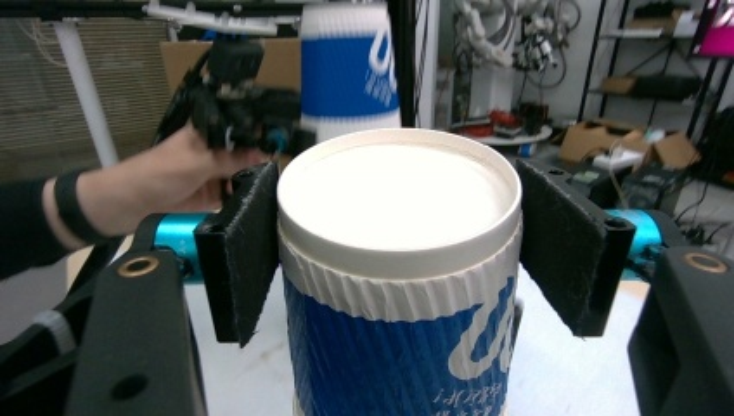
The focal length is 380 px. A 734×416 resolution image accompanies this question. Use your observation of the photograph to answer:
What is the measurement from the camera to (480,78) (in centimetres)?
302.9

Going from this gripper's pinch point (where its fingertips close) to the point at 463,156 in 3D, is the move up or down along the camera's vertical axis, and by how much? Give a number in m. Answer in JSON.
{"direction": "up", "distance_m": 0.021}

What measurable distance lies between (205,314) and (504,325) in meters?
0.399

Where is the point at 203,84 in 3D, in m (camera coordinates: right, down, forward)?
(-0.130, -0.098, 0.298)

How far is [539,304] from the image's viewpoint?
41.3 cm

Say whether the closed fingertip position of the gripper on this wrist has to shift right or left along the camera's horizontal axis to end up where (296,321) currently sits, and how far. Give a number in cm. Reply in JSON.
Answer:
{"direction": "left", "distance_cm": 2.6}

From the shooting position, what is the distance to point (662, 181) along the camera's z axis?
1.536 metres

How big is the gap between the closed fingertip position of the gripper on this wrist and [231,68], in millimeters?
239

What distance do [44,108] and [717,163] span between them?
3.869 meters

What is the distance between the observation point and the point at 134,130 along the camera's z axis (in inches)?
92.77

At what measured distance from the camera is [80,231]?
30.2 cm

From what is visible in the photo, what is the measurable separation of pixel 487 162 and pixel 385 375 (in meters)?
0.060

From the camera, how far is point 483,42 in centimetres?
267.2

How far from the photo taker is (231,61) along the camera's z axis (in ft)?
0.934

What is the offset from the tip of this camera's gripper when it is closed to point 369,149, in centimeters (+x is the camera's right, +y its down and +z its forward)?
(-0.8, -2.5, 0.5)

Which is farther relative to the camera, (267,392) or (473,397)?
(267,392)

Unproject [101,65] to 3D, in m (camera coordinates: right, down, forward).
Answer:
(-1.531, -0.821, 2.151)

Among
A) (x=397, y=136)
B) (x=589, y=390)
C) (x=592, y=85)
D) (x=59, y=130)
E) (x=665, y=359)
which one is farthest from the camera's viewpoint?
(x=592, y=85)

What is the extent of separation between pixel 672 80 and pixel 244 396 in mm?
3241

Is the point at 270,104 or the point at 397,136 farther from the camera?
the point at 270,104

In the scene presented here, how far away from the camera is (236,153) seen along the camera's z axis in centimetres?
28.6

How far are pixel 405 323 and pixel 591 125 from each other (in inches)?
121.22

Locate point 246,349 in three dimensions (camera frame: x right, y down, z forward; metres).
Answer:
(-0.118, 0.139, 0.368)

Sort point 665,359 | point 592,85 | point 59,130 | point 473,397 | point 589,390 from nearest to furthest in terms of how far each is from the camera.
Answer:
point 665,359
point 473,397
point 589,390
point 59,130
point 592,85

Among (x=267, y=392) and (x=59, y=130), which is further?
(x=59, y=130)

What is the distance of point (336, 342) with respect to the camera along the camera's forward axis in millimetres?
82

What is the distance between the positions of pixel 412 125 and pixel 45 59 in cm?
195.5
